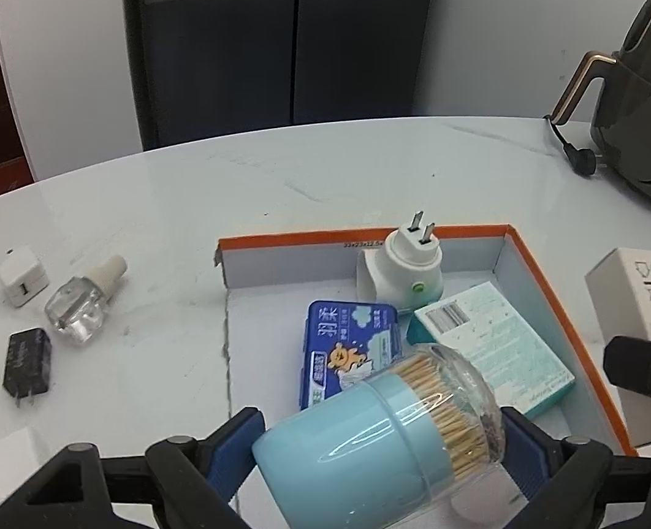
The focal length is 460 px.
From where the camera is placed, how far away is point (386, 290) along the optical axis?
304mm

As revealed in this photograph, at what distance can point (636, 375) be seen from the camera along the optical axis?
122 millimetres

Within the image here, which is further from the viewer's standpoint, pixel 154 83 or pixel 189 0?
pixel 154 83

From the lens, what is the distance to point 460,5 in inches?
44.84

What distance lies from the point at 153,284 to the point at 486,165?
0.38 meters

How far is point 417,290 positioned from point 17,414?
30.0 centimetres

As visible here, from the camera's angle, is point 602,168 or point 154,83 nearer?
point 602,168

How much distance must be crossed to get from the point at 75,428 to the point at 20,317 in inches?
5.07

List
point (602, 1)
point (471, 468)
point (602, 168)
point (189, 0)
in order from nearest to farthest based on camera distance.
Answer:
point (471, 468) < point (602, 168) < point (602, 1) < point (189, 0)

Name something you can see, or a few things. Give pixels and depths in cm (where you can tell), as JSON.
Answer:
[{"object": "teal carton", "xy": [499, 353], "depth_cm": 27.2}, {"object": "light-blue toothpick holder", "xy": [346, 470], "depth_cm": 11.0}, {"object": "clear bottle", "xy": [82, 304]}, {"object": "orange-rimmed white tray", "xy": [566, 310]}, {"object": "white charger cube", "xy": [22, 279], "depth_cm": 32.4}, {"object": "black adapter", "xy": [28, 366], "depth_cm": 26.7}]

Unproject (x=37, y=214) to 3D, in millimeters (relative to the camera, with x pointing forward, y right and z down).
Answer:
(423, -311, -61)

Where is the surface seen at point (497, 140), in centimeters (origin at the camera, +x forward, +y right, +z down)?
(56.0, 22.1, -16.9)

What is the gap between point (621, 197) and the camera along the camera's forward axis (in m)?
0.49

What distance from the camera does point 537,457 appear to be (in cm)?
9.6

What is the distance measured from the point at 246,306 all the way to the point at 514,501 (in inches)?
8.92

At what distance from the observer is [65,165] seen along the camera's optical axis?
1.15m

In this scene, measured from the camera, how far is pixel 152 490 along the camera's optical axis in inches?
3.44

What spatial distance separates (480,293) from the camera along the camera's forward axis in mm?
310
